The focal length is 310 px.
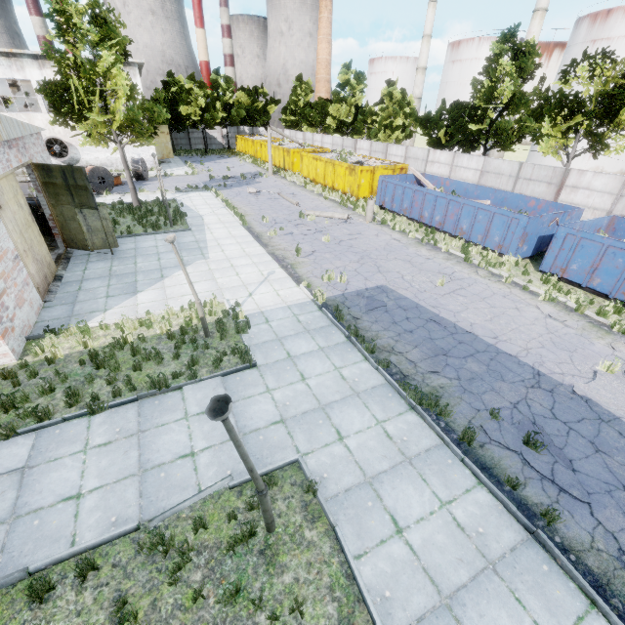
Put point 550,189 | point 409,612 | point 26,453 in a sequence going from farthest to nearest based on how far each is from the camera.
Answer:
point 550,189
point 26,453
point 409,612

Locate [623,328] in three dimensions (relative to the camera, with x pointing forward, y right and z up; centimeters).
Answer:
(1066, 1061, -55)

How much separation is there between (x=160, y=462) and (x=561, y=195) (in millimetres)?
24549

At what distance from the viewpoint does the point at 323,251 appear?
1630cm

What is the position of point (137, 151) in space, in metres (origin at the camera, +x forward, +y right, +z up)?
(34.59, -19.40, 17.78)

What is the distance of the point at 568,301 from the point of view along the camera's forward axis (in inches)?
479

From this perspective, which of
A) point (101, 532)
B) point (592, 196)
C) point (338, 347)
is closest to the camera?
point (101, 532)

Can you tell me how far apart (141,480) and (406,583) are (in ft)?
16.3

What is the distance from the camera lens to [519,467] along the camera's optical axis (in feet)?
21.1

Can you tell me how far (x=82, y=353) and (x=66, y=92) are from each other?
17.2 m

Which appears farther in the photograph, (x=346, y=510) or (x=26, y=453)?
(x=26, y=453)

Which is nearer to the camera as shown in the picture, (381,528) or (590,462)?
(381,528)

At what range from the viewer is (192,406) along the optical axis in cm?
751

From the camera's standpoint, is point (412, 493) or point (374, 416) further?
point (374, 416)

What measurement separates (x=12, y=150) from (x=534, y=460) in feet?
62.4

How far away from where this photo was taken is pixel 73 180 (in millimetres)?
13312

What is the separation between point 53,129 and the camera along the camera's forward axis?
3084 cm

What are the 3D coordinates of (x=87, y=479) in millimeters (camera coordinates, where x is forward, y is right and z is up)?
(6008, -4328, -3201)

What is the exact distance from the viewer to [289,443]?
266 inches

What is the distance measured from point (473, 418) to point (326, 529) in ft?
14.2

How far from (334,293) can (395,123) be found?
1116 inches

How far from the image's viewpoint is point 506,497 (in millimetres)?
5918

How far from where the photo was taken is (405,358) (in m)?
9.23
